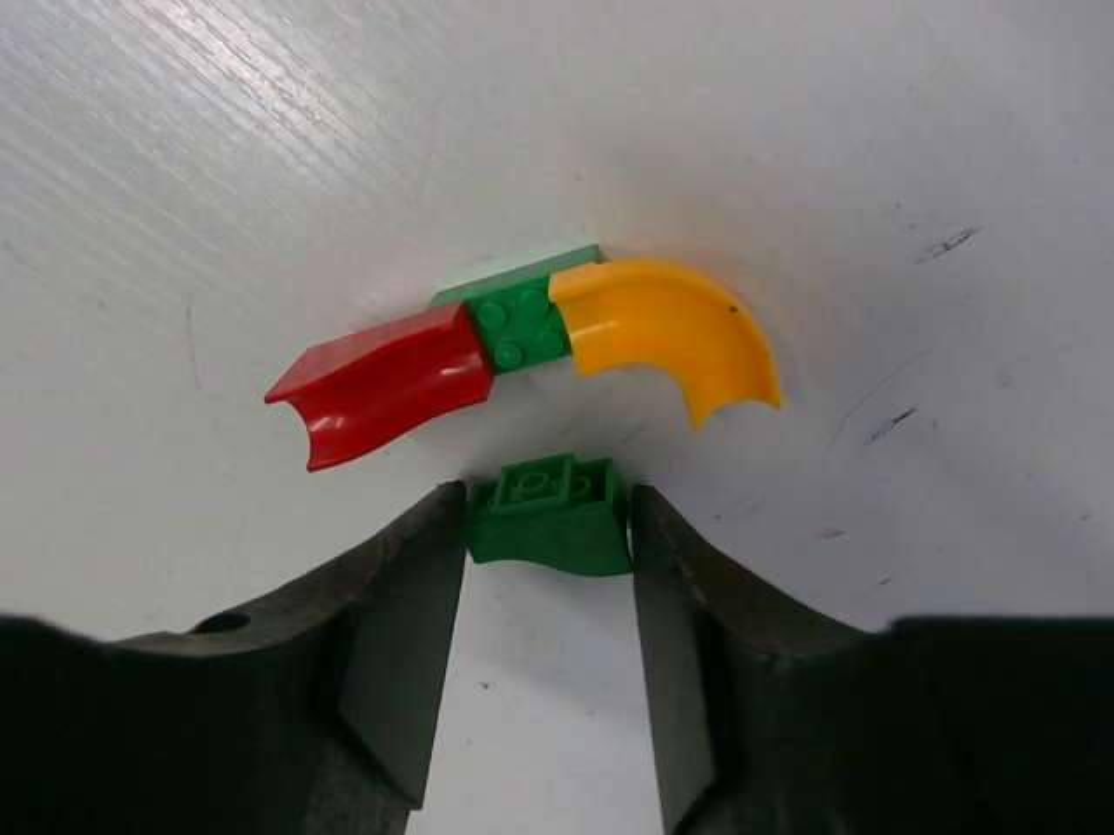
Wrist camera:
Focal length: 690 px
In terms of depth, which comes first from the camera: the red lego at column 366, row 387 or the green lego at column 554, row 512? the red lego
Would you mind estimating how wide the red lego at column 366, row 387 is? ~19 millimeters
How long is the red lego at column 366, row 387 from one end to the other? ~33 millimeters
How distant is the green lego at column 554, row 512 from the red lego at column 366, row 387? ~44 millimeters
